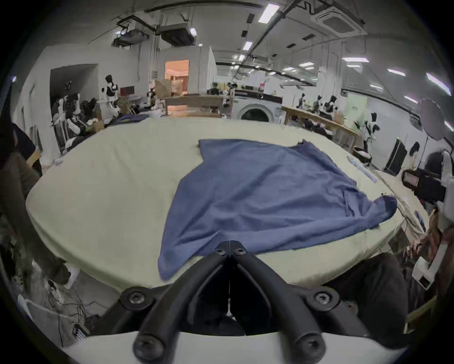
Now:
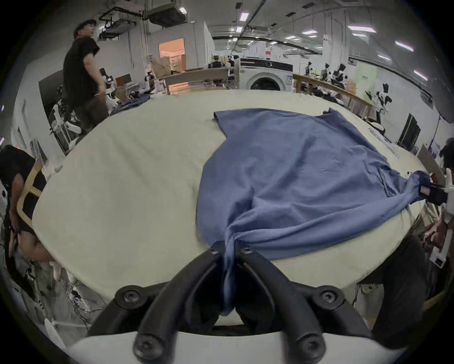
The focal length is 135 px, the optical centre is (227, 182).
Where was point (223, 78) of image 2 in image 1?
[218, 105]
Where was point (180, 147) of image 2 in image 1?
[165, 164]
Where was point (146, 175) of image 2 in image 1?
[135, 182]
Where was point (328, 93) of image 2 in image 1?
[318, 124]
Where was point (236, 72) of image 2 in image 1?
[230, 101]
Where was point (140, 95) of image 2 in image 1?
[140, 109]
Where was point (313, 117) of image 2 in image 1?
[286, 148]
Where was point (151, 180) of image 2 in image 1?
[138, 186]
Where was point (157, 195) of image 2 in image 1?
[141, 197]
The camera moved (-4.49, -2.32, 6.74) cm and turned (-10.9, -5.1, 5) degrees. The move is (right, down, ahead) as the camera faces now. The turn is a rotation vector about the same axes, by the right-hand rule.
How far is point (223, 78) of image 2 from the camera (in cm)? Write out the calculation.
Same point in image 1: (218, 105)
Lens distortion: too large to triangulate
Depth ≈ 126.6 cm
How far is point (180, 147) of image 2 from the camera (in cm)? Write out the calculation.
Same point in image 1: (165, 164)
Lens distortion: too large to triangulate
Depth ≈ 28.4 cm
